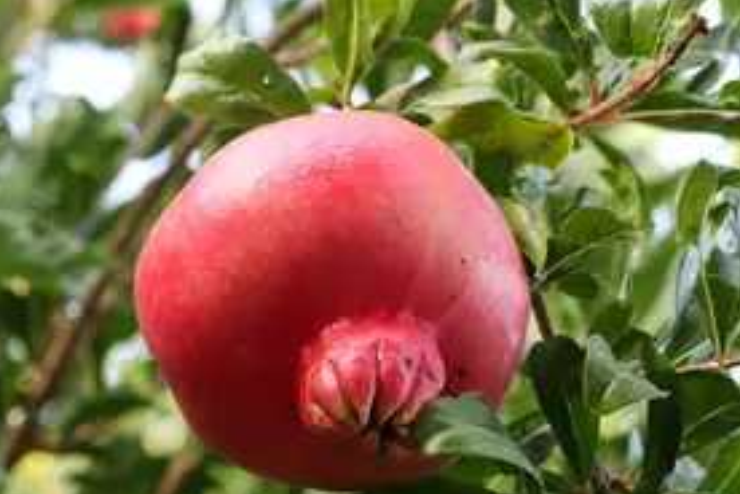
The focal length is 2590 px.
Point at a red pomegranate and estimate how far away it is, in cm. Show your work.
Position in the image: (331, 296)
Endpoints: (167, 382), (497, 210)
Size in pixels = sqrt((497 - 167)**2 + (382 - 210)**2) = 372 px
Real size ~ 8.1 cm
Distance from the camera = focal length * real size / size in pixels = 2590 * 8.1 / 372 = 56.4 cm
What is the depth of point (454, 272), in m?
0.559
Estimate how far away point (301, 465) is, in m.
0.578
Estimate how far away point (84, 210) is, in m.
0.974
